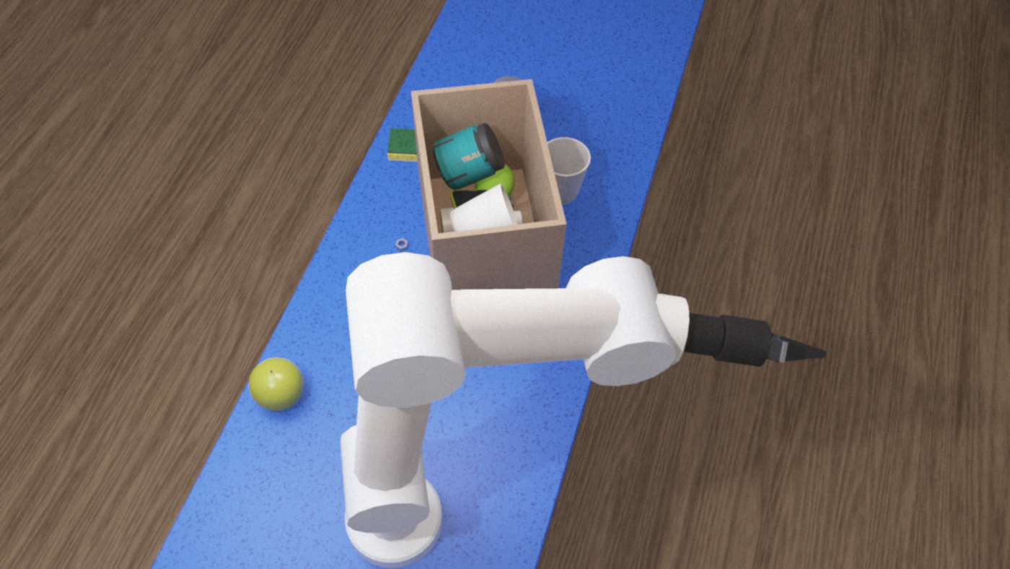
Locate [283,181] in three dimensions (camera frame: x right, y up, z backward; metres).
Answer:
(-0.615, 0.285, -2.597)

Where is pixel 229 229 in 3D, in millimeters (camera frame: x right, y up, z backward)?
(-738, 146, -2504)

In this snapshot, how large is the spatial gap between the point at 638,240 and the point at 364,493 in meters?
1.50

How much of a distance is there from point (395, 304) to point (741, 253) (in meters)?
1.78

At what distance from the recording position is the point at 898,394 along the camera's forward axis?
7.467 ft

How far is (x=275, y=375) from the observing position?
4.612 feet

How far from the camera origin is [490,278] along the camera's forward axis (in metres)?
1.48

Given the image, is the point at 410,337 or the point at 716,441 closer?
the point at 410,337

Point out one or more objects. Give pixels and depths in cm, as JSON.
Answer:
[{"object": "jar", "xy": [468, 156], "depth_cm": 153.1}]

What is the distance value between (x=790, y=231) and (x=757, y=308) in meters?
0.28

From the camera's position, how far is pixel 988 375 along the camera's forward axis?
230.9 cm

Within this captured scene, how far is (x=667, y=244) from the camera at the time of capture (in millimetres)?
2505

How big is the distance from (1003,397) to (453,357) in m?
1.90

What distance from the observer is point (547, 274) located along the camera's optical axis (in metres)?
1.50

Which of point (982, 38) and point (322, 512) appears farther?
point (982, 38)

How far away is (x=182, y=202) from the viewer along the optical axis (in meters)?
2.55

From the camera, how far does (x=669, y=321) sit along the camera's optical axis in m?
1.07

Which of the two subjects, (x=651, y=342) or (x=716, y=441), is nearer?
(x=651, y=342)
